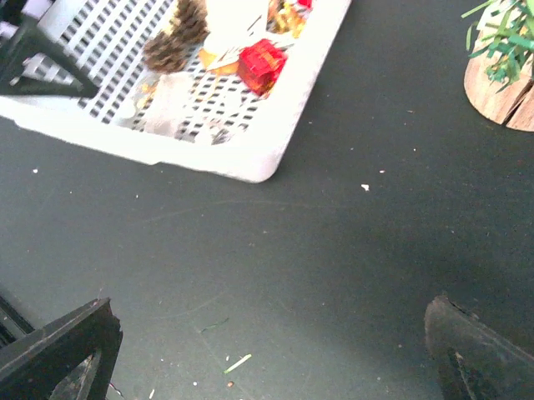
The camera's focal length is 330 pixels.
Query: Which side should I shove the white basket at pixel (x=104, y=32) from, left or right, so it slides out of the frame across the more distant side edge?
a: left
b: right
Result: a: left
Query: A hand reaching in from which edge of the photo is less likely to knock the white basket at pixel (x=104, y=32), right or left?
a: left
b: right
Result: b: right
